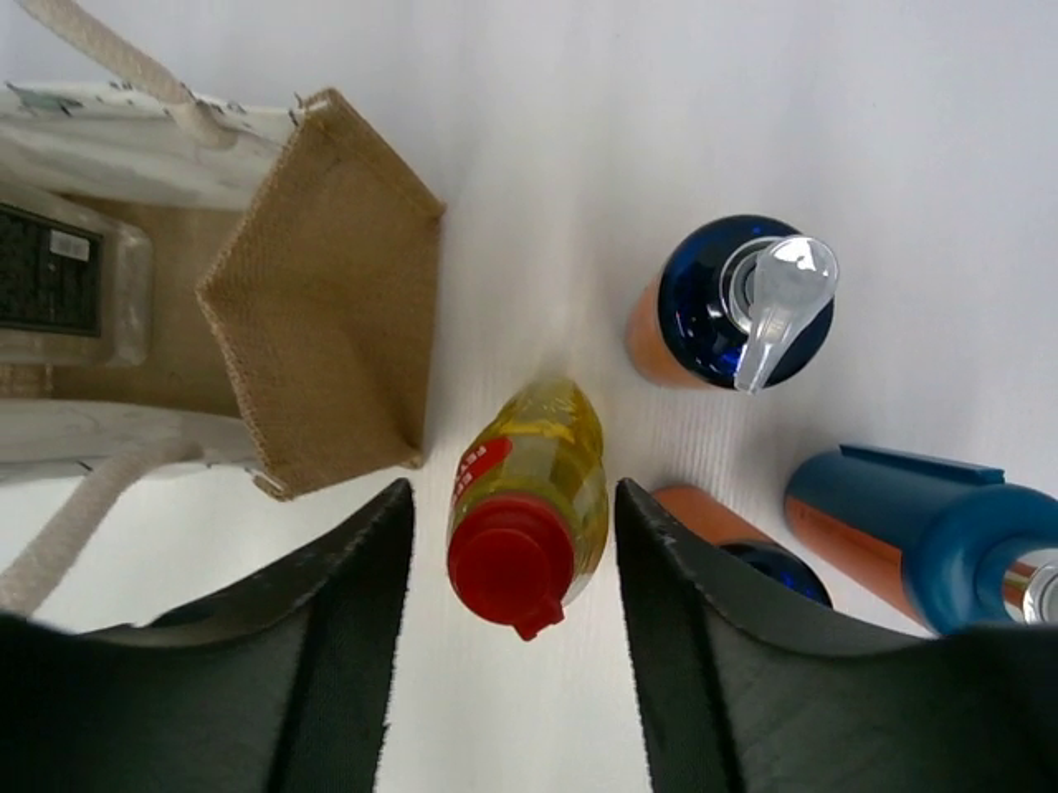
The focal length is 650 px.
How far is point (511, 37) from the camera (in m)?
0.342
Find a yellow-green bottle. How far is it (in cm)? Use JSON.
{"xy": [531, 508], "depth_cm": 14.8}
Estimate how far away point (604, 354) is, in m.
0.340
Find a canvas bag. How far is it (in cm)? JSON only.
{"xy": [281, 296], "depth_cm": 22.3}
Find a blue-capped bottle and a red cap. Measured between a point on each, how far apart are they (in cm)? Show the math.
Blue-capped bottle: at (736, 314), depth ≈ 17.3 cm
Red cap: at (513, 549), depth ≈ 13.9 cm
Offset in the image plane ≈ 8.1 cm
Depth offset = 17.3 - 13.9 = 3.4 cm
Total distance = sqrt(offset in the image plane^2 + depth offset^2) = sqrt(8.1^2 + 3.4^2) = 8.8 cm
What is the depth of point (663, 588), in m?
0.107
